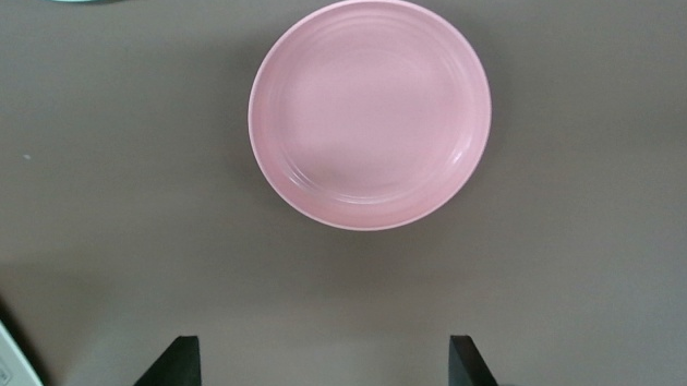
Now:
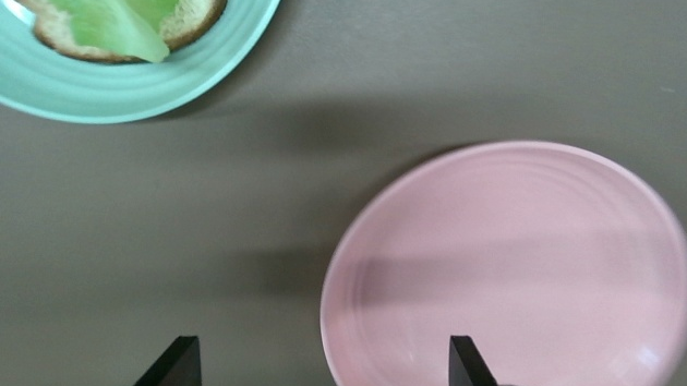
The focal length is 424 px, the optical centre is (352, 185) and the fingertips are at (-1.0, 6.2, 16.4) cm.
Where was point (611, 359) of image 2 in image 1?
[450, 150]
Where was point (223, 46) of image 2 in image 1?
out of view
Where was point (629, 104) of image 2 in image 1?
out of view
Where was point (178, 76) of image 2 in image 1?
out of view
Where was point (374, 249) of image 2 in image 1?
[281, 87]
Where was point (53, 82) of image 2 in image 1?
out of view
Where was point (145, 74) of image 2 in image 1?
out of view
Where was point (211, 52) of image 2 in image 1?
out of view
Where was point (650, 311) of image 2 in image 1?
[471, 116]
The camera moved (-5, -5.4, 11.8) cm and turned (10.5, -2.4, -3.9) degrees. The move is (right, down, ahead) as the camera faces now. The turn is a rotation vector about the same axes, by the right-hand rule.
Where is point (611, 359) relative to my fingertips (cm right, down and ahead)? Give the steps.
In image 1: (450, 150)
Lens distortion: small
Without the rotation = (450, 150) rotated by (-10.5, 2.4, 3.9) degrees = (469, 235)
Parallax in x = 469 - 611 = -142 px
Pixels from centre = 469 - 352 = 117 px
Depth = (focal length * move right - pixels from centre * move ahead) / parallax = (424 * (-5) - 117 * 11.8) / (-142) = (-2120 - 1380.6) / (-142) = -3500.6 / (-142) = 24.7 cm
Right of the camera ≈ 15.3 cm
Down from the camera ≈ 10.2 cm
Offset = (right, down, depth) - fingertips = (15.3, 10.2, 24.7) - (-1.0, 6.2, 16.4) = (16.3, 4.0, 8.3) cm
Between the fingers? no
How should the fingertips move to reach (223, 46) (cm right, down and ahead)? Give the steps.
In image 1: out of view, so can't triangulate
Depth by eye ≈ 19.8 cm
Right of the camera = (x - centre x) * depth / focal length = (223 - 352) * 19.8 / 424 = -6.0 cm
Down from the camera = (y - centre y) * depth / focal length = (46 - 185) * 19.8 / 424 = -6.5 cm
Offset = (right, down, depth) - fingertips = (-6.0, -6.5, 19.8) - (-1.0, 6.2, 16.4) = (-5.0, -12.7, 3.4) cm
Between the fingers? no
